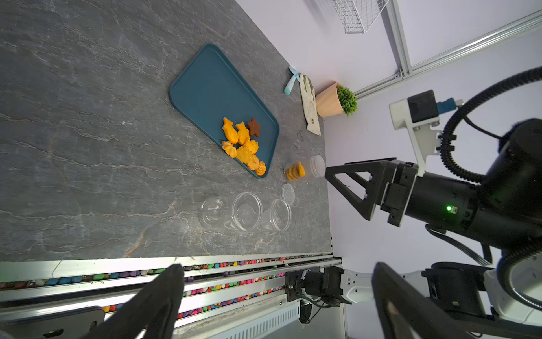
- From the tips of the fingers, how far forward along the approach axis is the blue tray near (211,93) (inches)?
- roughly 16.4 in
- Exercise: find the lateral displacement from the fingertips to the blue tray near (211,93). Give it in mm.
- left 145 mm
